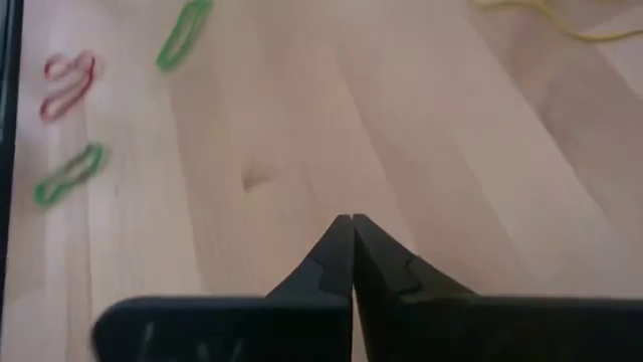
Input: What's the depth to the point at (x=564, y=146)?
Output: The distance from the camera to the point at (x=564, y=146) comes out to 0.175 metres.
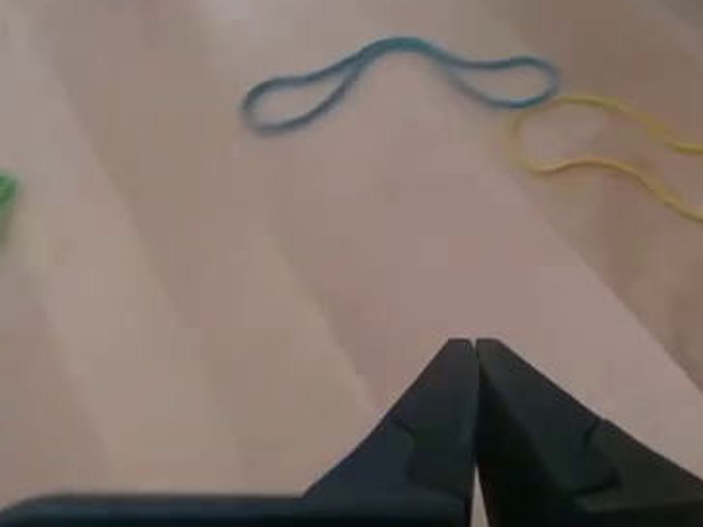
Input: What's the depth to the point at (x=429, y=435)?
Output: The distance from the camera to the point at (x=429, y=435) comes out to 0.069 metres.
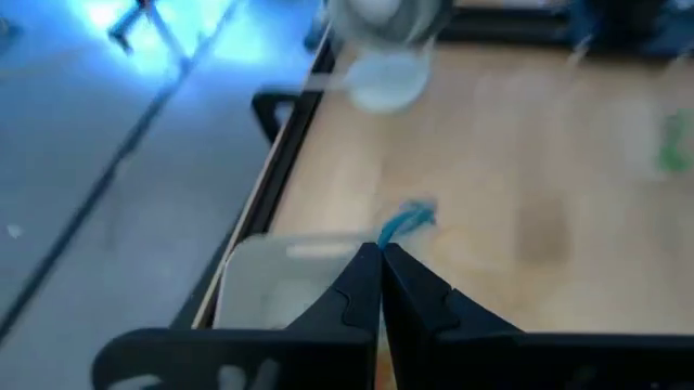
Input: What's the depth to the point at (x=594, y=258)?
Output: The distance from the camera to the point at (x=594, y=258) comes out to 0.307 metres.
